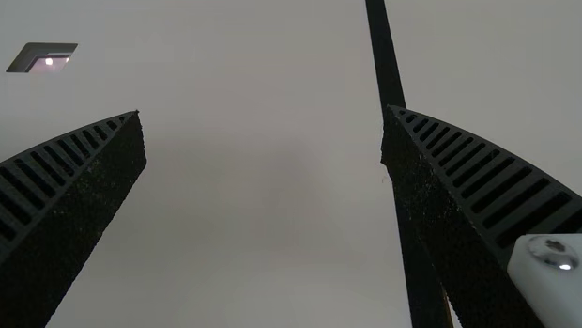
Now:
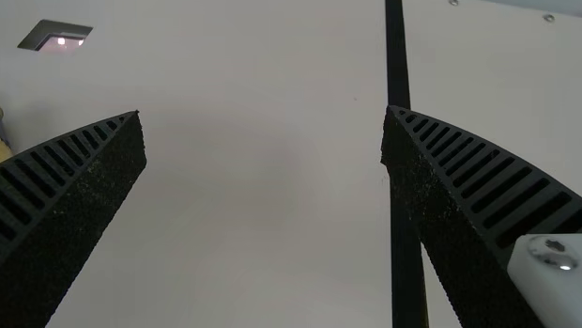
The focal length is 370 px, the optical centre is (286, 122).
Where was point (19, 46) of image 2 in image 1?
[7, 71]
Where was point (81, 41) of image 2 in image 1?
[67, 59]
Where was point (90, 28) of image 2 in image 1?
[75, 45]
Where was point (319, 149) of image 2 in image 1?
[313, 129]
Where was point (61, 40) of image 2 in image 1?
[49, 61]
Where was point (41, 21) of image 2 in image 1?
[27, 44]
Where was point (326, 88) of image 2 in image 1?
[313, 71]
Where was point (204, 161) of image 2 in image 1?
[200, 155]
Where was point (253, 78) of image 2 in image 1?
[241, 70]
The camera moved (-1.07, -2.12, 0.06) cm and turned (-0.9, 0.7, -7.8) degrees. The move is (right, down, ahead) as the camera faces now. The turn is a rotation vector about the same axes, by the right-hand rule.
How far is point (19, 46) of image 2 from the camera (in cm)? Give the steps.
In image 1: (7, 71)
Lens distortion: small
With the camera's turn undone = (7, 71) rotated by (0.9, -0.7, 7.8) degrees = (9, 26)
Shift in y = 26 - 46 = -20 px
Pixels from centre = 26 - 122 = -96 px
Depth = (focal length * move down - pixels from centre * move ahead) / shift = (370 * (-2.12) - (-96) * 0.06) / (-20) = (-784.4 - (-5.76)) / (-20) = -778.64 / (-20) = 38.9 cm
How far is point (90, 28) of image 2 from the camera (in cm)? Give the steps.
In image 1: (75, 45)
Lens distortion: small
With the camera's turn undone = (75, 45) rotated by (0.9, -0.7, 7.8) degrees = (81, 10)
Shift in y = 10 - 28 = -18 px
Pixels from centre = 10 - 122 = -112 px
Depth = (focal length * move down - pixels from centre * move ahead) / shift = (370 * (-2.12) - (-112) * 0.06) / (-18) = (-784.4 - (-6.72)) / (-18) = -777.68 / (-18) = 43.2 cm
